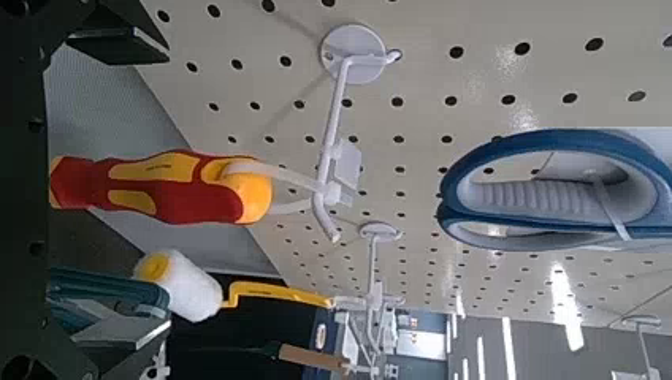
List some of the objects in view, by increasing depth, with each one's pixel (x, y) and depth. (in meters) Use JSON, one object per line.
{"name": "red and yellow screwdriver", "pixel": [173, 187], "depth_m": 0.127}
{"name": "white pegboard hook", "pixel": [354, 54], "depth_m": 0.170}
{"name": "white paint roller", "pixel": [197, 296], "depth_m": 0.298}
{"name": "white pegboard hook", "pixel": [373, 231], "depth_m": 0.309}
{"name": "white pegboard hook", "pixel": [637, 322], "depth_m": 0.384}
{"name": "wooden handled tool", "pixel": [274, 350], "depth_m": 0.435}

